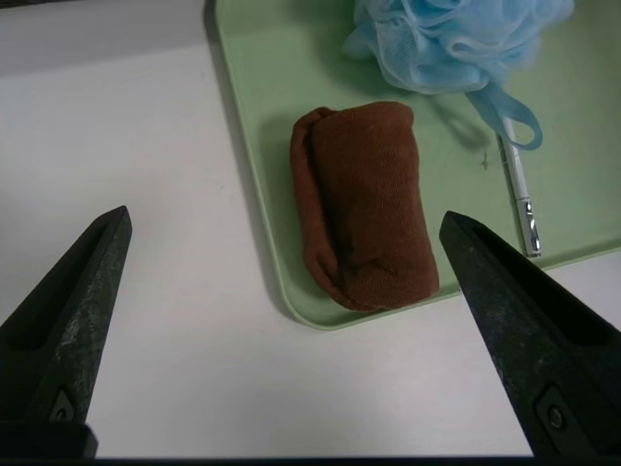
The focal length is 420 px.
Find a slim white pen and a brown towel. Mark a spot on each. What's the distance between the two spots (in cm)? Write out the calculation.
Slim white pen: at (524, 206), depth ≈ 32.4 cm
Brown towel: at (354, 157), depth ≈ 24.6 cm
Gap in the image plane ≈ 15.5 cm
Depth gap = 32.4 − 24.6 = 7.8 cm
Straight-line distance = √(gap in the image plane² + depth gap²) = √(15.5² + 7.8²) = 17.4 cm
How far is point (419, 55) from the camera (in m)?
0.27
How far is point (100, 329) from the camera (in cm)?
9.9
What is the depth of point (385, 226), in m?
0.24
